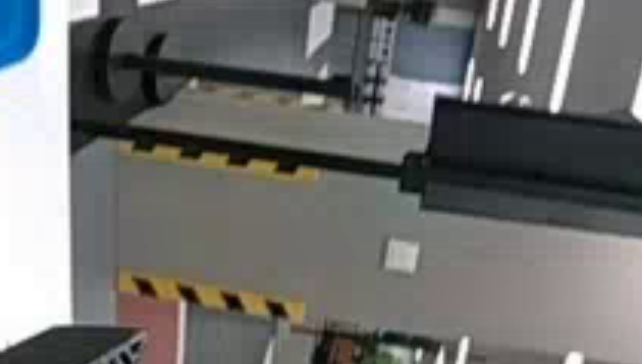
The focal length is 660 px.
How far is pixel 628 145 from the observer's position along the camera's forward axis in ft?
5.640

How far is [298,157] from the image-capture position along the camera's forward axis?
5.873 ft

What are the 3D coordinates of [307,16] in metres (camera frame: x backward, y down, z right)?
(-6.562, -1.650, -0.123)

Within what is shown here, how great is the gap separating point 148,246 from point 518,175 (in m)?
1.640

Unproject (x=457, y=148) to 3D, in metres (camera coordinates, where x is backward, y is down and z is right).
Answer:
(-1.770, -0.092, 0.372)

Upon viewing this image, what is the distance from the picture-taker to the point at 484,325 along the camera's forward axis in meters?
2.715

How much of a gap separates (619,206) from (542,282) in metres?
0.978

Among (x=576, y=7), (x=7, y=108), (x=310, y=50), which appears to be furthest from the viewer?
(x=310, y=50)

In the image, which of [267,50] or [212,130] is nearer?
[212,130]

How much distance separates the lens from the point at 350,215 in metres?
2.615

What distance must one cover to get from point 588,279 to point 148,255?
1782 millimetres

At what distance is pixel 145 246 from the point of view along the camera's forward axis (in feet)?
9.188

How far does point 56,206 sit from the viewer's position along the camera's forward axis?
68.9cm

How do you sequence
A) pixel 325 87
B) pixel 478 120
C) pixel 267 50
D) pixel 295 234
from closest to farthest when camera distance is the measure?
1. pixel 478 120
2. pixel 325 87
3. pixel 295 234
4. pixel 267 50

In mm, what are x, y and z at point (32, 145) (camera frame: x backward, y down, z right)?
(-627, -34, -260)

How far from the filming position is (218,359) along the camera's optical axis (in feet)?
16.475

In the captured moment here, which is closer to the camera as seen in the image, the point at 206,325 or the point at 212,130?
the point at 212,130

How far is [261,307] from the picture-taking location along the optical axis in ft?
9.291

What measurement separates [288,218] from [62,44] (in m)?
2.033

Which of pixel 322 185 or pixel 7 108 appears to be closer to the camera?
pixel 7 108

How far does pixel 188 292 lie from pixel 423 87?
10.455 meters

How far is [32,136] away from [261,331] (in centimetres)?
630.4

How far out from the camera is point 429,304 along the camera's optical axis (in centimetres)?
271.1
